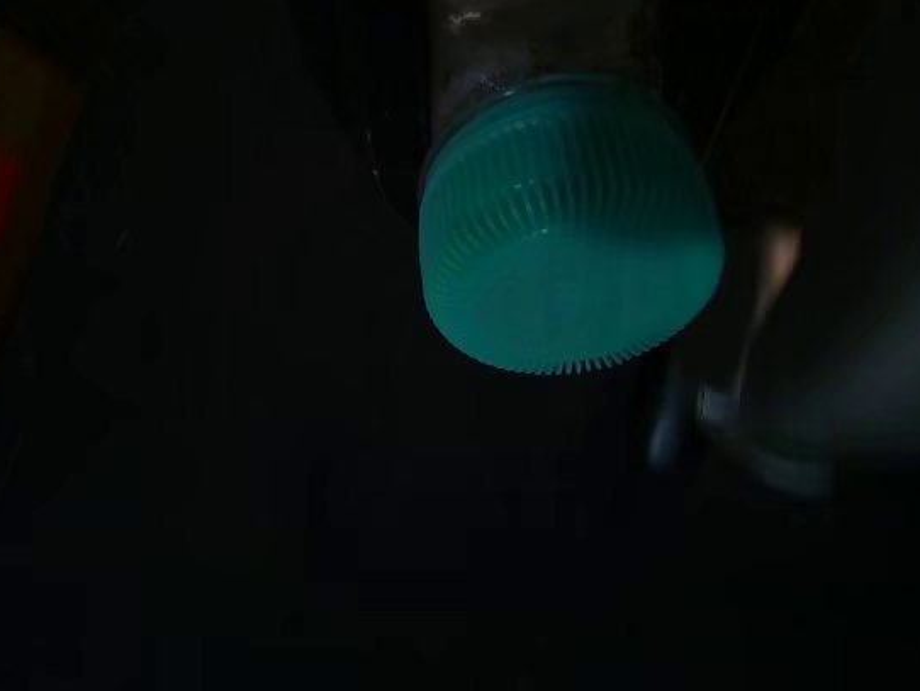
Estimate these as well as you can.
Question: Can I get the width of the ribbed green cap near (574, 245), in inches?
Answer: Maybe 1.2 in.

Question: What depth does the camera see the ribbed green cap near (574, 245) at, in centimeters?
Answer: About 6.3 cm from the camera.

